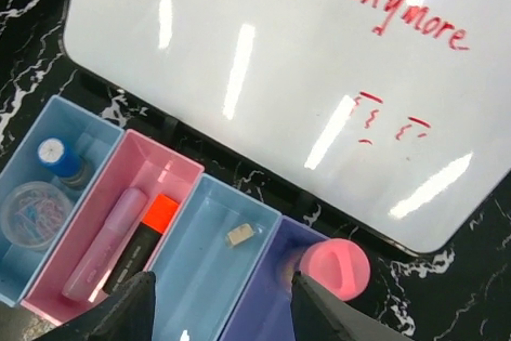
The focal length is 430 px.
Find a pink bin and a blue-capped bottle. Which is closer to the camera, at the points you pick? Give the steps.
Pink bin: pixel (142, 164), depth: about 41.8 cm
Blue-capped bottle: pixel (59, 158), depth: about 35.7 cm
Comparison: 35.7 < 41.8
Closer: blue-capped bottle
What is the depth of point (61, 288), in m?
0.383
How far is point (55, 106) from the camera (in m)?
0.370
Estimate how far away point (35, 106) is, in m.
0.437
